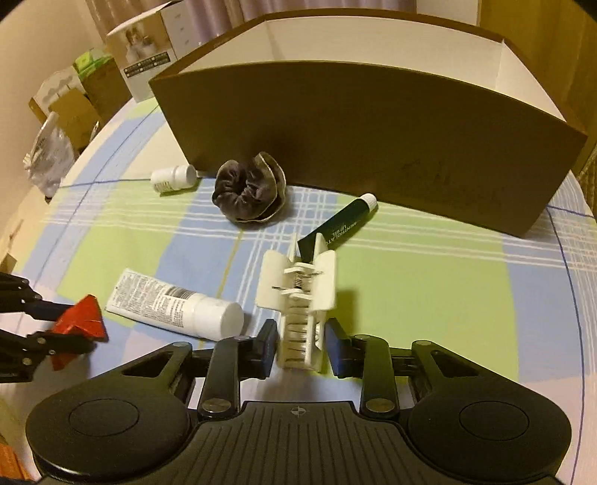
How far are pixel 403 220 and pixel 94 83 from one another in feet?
4.082

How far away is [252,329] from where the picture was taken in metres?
0.182

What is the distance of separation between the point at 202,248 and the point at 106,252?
123 mm

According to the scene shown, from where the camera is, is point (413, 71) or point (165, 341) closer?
point (413, 71)

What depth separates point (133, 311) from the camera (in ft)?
0.617

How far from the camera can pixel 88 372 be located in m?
0.176

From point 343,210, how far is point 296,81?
0.099 metres

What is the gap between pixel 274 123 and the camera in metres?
0.190

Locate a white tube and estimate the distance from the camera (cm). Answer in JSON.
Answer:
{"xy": [175, 302], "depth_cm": 17.2}

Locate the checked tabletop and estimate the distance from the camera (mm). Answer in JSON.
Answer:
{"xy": [429, 280], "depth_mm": 181}

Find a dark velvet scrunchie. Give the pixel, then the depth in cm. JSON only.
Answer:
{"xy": [248, 194], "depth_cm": 20.8}

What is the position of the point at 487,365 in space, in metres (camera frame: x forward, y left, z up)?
(0.141, -0.123, -0.070)

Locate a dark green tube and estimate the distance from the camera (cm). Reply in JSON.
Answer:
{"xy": [341, 224], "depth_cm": 19.8}

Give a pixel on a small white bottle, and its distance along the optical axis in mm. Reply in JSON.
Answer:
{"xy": [174, 178], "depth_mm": 259}

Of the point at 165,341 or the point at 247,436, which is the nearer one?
the point at 247,436

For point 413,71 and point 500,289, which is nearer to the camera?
point 413,71

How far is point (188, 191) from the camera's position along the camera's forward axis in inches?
10.70

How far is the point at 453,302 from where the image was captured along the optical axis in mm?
169

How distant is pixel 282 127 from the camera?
0.192m

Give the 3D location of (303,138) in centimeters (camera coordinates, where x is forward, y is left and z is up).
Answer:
(19.4, -0.4, 8.9)

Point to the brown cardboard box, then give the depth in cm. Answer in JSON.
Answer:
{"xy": [373, 149], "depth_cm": 18.0}

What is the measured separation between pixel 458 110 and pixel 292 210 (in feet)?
0.498

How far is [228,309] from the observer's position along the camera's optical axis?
16.4 centimetres
